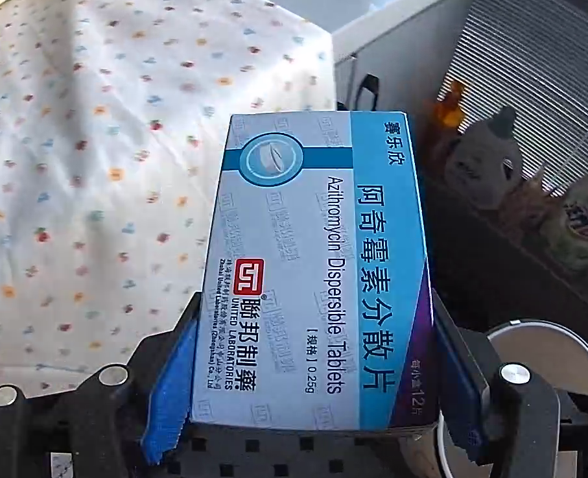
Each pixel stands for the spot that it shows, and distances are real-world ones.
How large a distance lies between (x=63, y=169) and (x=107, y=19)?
0.147 m

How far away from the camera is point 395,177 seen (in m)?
0.118

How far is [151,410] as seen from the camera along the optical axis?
2.83 inches

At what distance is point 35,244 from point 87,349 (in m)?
0.094

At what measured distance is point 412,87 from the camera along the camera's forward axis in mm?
538

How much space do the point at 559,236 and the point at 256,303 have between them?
83.4 cm

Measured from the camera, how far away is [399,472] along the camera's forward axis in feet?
3.019

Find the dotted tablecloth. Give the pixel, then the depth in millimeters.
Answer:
(54, 145), 203 millimeters

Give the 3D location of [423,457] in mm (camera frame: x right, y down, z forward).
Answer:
(153, 271, 417)

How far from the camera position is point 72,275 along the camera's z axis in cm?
20.2

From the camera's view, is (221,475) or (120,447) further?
(221,475)

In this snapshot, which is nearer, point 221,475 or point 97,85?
point 97,85

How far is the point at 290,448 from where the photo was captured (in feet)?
3.119

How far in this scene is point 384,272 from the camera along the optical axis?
0.104 metres

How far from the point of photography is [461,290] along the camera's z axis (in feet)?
3.610

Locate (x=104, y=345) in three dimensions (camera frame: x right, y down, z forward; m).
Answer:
(-0.132, 0.077, 0.250)

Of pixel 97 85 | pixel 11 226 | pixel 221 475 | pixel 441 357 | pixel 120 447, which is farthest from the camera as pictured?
pixel 221 475

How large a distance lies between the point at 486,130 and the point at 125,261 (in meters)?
0.737
